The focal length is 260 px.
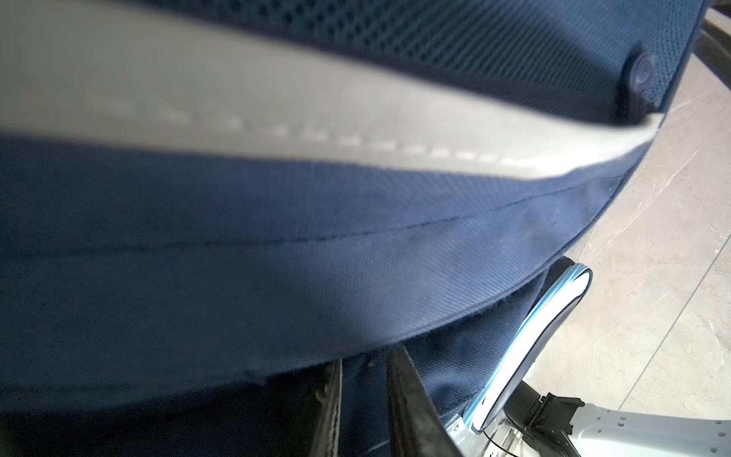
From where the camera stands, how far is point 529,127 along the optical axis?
5.7cm

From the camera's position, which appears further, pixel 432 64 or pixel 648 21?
pixel 648 21

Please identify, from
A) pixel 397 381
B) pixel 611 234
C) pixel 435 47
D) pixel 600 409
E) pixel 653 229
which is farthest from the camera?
pixel 611 234

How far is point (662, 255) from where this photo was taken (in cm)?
55.2

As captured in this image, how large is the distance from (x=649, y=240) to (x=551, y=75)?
0.777m

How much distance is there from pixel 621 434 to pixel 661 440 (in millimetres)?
39

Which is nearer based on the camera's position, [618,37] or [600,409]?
[618,37]

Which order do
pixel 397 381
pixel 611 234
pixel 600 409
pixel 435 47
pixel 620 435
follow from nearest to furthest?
1. pixel 435 47
2. pixel 397 381
3. pixel 620 435
4. pixel 600 409
5. pixel 611 234

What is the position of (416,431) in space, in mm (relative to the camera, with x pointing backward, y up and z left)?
(-57, -44, -11)

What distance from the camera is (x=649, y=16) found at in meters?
0.077

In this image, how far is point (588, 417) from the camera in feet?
1.197

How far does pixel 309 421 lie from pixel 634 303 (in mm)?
821

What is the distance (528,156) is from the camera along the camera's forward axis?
61 mm

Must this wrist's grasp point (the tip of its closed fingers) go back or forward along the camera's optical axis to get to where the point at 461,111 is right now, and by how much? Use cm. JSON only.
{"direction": "back", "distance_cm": 4.4}

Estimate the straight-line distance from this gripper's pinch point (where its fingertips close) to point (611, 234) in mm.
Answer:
783

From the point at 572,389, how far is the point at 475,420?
585 millimetres

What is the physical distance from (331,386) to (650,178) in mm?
818

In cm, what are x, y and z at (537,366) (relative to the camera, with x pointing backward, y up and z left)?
(-71.4, -39.0, -48.0)

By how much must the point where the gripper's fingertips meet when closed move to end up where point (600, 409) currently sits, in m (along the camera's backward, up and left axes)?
(-0.271, -0.206, -0.338)

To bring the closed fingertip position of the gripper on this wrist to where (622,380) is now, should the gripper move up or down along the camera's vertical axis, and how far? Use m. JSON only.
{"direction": "down", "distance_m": 0.302}

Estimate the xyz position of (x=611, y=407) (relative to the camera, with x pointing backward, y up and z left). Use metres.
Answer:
(-0.602, -0.419, -0.580)

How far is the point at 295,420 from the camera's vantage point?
0.066m

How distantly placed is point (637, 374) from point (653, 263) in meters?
0.237

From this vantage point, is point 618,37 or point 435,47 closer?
point 435,47

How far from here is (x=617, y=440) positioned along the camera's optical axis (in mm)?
323

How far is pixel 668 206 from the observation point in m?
0.546

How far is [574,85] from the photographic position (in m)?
0.067
